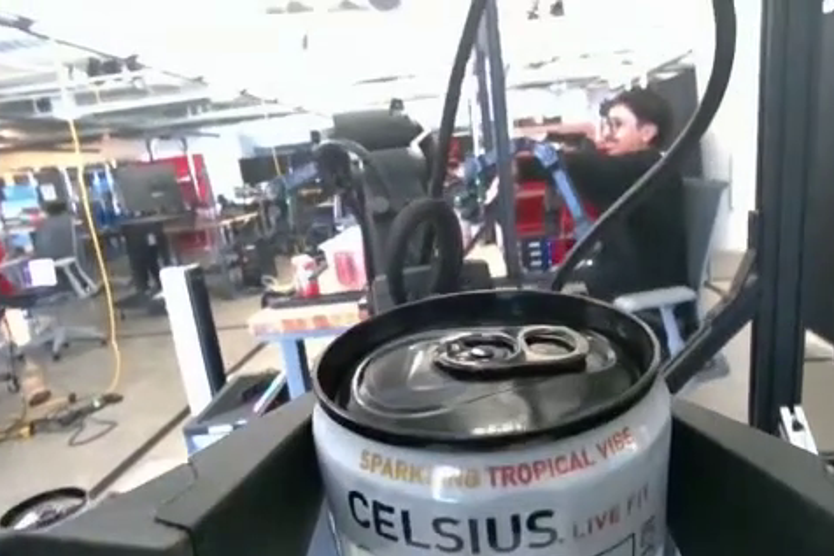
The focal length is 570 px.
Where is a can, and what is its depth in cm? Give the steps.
Location: (493, 423)
Edges: (319, 461), (666, 461)
Size in pixels = 666 − 319 = 347 px
True size ≈ 5.0 cm
Distance = focal length × true size / size in pixels = 570 × 5.0 / 347 = 8.2 cm
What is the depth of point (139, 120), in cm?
461.8
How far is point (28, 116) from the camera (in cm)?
434.9
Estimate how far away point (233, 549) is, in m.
0.068
